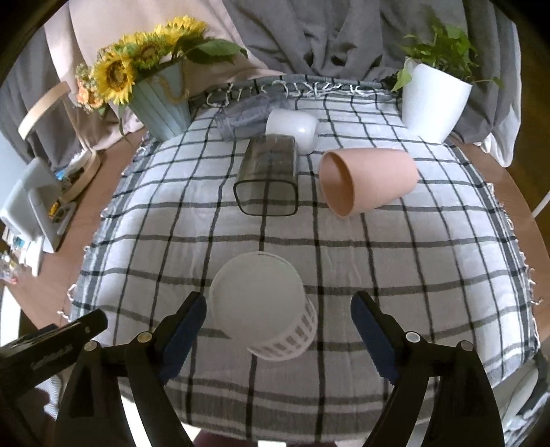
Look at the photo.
| nearer item, point (423, 192) vs the plaid cloth seen at (430, 275) | The plaid cloth seen at (430, 275) |
| point (274, 361)–the sunflower vase seen at (160, 110) distance | 456 millimeters |
| foreground pick, the pink cup seen at (370, 181) vs the sunflower vase seen at (160, 110) | The pink cup |
| the smoky square tumbler seen at (268, 179) depth | 202 millimeters |
| the pink cup seen at (370, 181) / point (329, 103) distance | 322 millimeters |
| point (329, 103) vs point (313, 314) nearer | Point (313, 314) |
